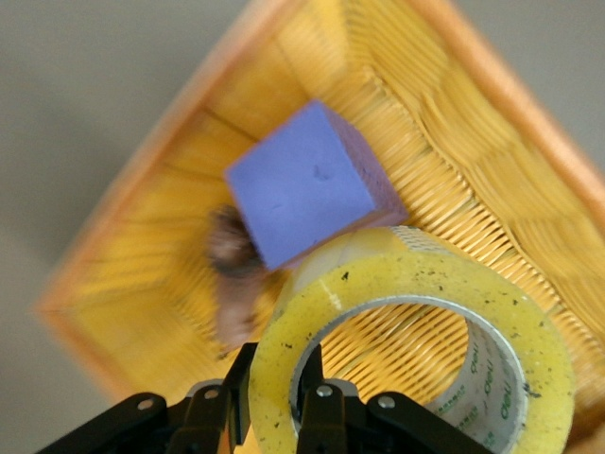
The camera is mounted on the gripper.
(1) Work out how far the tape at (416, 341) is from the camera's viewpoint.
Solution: 24.0 centimeters.
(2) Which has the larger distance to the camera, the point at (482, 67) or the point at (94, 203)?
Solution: The point at (94, 203).
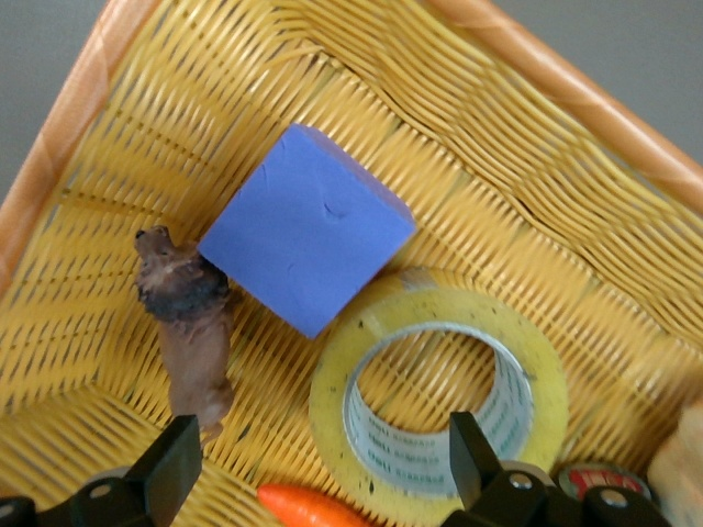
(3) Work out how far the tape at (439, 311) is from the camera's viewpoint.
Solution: 16.7 centimeters.
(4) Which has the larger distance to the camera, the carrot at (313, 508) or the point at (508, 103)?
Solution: The carrot at (313, 508).
